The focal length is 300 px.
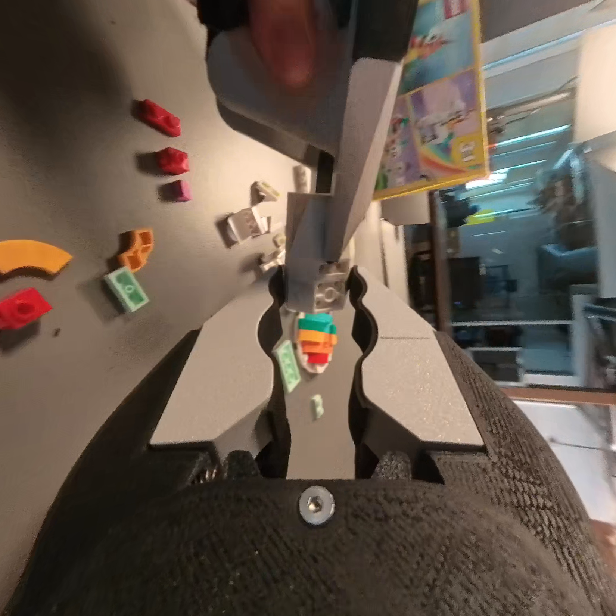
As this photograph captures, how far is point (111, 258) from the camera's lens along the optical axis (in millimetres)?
115

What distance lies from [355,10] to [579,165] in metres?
6.368

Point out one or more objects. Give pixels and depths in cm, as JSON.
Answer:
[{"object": "grey-white stud block", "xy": [329, 287], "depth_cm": 12.9}]

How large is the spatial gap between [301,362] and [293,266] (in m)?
0.118

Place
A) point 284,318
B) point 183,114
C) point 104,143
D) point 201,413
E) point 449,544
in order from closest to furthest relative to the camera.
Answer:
point 449,544
point 201,413
point 104,143
point 183,114
point 284,318

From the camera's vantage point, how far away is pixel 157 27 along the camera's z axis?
134mm

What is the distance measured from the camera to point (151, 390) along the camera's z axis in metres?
0.078

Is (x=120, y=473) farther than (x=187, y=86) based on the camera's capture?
No

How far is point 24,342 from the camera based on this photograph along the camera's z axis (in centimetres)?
9.4

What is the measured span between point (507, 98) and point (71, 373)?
18.426ft

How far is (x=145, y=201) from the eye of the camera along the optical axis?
0.417 feet

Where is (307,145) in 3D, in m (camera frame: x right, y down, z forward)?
(0.000, -0.071, 0.129)

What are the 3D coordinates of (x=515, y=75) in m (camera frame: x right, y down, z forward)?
(2.824, -3.160, 3.871)

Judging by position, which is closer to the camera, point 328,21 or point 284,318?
point 328,21

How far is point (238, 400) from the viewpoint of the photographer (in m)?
0.074

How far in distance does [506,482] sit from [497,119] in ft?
2.473

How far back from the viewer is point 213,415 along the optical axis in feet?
0.233

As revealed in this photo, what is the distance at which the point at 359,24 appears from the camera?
78 mm
